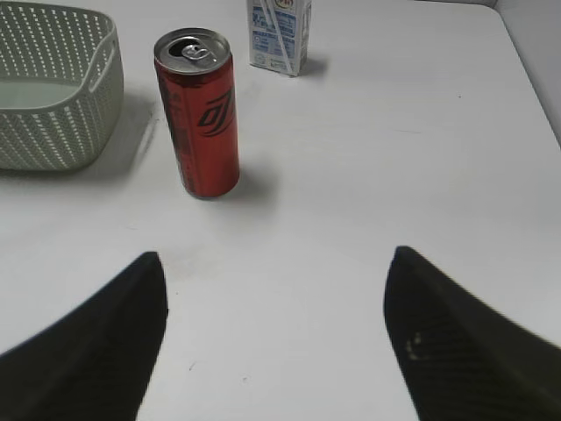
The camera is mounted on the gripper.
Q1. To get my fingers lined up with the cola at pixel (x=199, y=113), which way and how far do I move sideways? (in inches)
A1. I'd say 2.0 in to the left.

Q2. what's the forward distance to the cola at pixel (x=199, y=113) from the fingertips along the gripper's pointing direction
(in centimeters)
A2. 20.3 cm along the approach axis.

